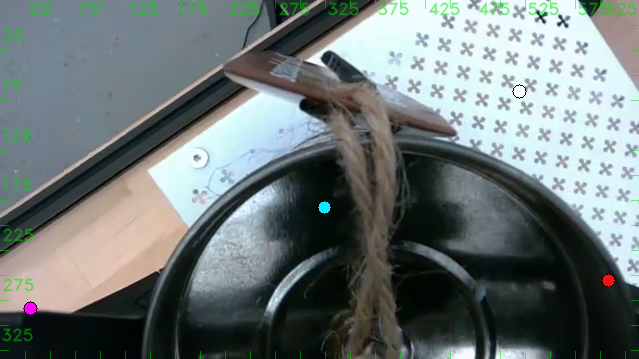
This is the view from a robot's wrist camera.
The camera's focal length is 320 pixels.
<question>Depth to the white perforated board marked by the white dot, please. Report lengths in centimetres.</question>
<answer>around 15.3 centimeters</answer>
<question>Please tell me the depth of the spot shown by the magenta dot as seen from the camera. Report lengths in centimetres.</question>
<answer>around 27.7 centimeters</answer>
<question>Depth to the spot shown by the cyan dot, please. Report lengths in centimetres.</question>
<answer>around 8.1 centimeters</answer>
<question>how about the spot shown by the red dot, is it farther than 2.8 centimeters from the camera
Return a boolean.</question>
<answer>true</answer>
